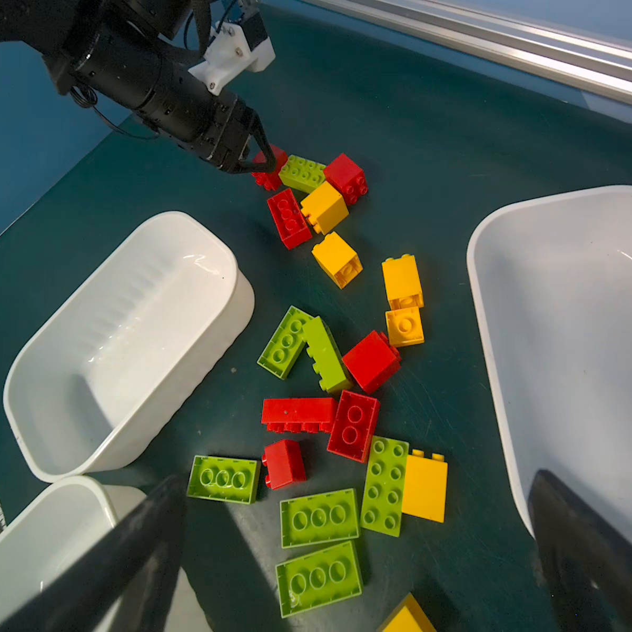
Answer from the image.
How far are the yellow lego at (426, 470) and the green brick at (317, 578) from each other?
Around 11.3cm
Edge to edge, how wide is the yellow lego at (426, 470)?
Around 3.2cm
So how far away from us is the green brick at (317, 578) in this picture?
Around 27.1cm
Report the longest visible dimension of the green brick at (317, 578).
Around 6.4cm
